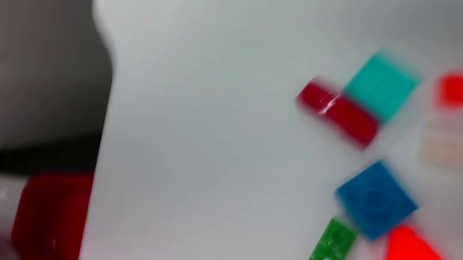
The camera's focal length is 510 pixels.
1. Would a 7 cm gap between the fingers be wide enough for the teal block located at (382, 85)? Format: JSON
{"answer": true}
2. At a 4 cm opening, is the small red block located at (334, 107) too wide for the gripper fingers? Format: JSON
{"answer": false}
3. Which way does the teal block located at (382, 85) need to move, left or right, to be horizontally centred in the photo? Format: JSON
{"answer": "left"}
